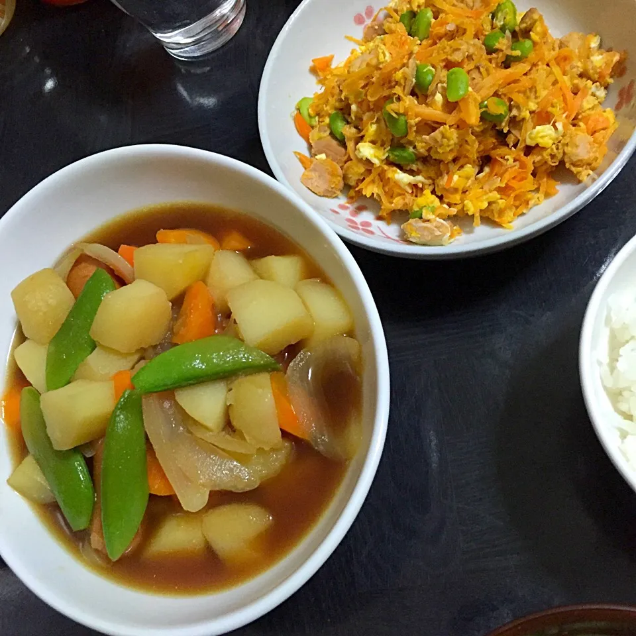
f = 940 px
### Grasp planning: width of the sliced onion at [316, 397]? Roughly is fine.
Approximately 1 inch

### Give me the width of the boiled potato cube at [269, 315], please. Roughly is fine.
Approximately 1 inch

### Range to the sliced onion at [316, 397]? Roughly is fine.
Approximately 14 inches

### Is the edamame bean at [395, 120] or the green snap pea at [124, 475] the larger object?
The green snap pea

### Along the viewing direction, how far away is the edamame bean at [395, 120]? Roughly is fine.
Approximately 17 inches

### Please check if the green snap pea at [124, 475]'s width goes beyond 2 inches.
No

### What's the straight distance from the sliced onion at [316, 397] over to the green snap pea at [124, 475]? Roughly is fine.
Approximately 3 inches

